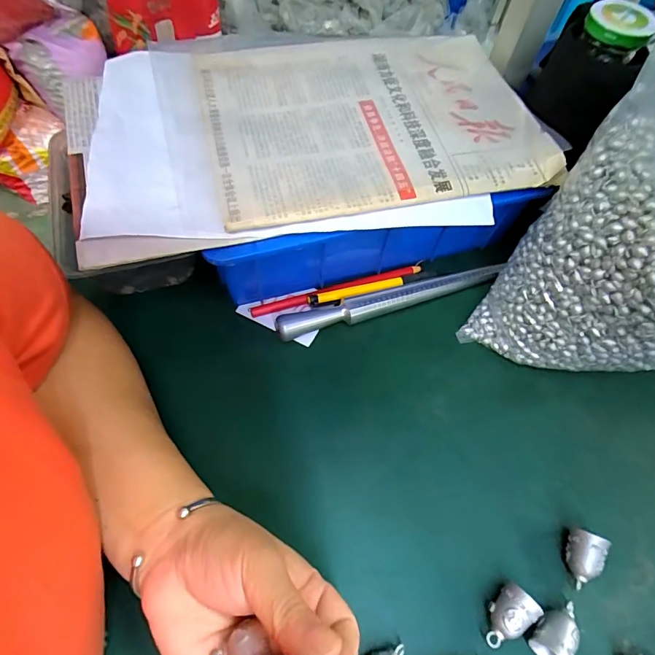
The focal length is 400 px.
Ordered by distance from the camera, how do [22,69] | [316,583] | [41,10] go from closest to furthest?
[316,583]
[22,69]
[41,10]

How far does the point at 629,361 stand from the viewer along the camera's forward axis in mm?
287

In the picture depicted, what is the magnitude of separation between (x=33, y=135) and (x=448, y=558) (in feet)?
5.687

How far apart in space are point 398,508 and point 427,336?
0.478 feet

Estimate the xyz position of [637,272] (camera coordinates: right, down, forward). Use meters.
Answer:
(0.185, -0.033, 0.241)

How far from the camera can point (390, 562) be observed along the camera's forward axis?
0.909 ft

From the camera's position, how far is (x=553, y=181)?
320mm

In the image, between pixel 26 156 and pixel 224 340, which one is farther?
pixel 26 156

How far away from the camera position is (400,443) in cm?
31.9

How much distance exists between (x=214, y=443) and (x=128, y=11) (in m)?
1.742

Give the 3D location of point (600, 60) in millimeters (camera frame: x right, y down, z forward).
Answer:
(211, -207, 313)

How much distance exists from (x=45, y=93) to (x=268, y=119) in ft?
4.951

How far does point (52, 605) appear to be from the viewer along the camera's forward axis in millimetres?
177

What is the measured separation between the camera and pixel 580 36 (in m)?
0.313

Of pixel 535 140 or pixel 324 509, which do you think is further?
pixel 535 140

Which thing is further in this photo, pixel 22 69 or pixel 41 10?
pixel 41 10

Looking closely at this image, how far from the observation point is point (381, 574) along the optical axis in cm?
27.4

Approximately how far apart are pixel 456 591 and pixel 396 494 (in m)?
0.069

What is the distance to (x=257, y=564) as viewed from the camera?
0.633 feet

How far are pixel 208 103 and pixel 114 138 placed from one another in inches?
3.05

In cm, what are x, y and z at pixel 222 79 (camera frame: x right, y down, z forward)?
(-8.9, -21.0, 34.2)

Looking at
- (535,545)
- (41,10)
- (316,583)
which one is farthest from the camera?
(41,10)

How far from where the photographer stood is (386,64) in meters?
0.356
